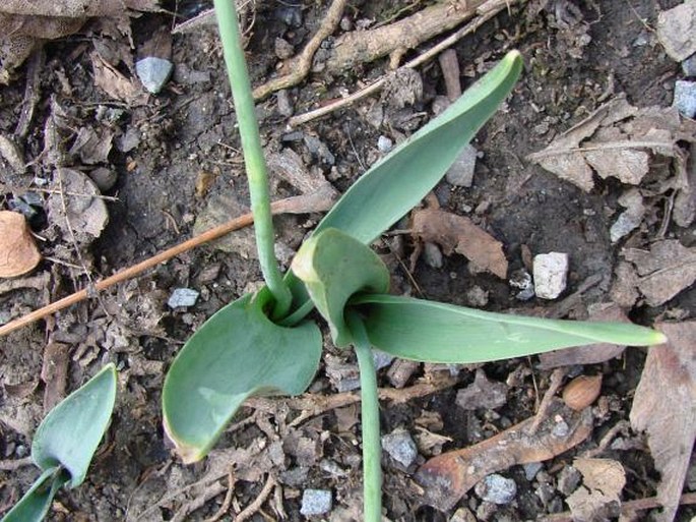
Measured across, the plant debris at 460,239 comes to 1.5 cm.
The gray pebble at 497,489 measures 1.0 cm across.
Measured end to end, the plant debris at 460,239 is approximately 3.9 cm.
The real width of the small stone at 550,274 is roughly 1.2 cm.
The camera is separated from the broad green leaf at 481,332 by 36.1 cm.
